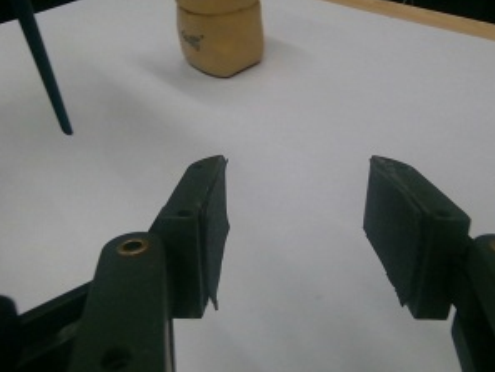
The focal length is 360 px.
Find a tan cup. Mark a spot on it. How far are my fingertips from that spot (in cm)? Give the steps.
Where the fingertips would meet: at (294, 199), depth ≈ 11.2 cm
Tan cup: at (220, 34), depth ≈ 30.4 cm
Forward = object depth - fingertip depth = 30.4 - 11.2 = 19.2 cm
Right of the fingertips ≈ -4.6 cm
Down from the fingertips ≈ -12.5 cm
Distance = sqrt(forward^2 + right^2 + down^2) = sqrt(19.2^2 + (-4.6)^2 + (-12.5)^2) = 23.4 cm
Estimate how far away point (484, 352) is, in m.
0.065
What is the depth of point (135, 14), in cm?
46.8
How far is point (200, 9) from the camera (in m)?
0.292
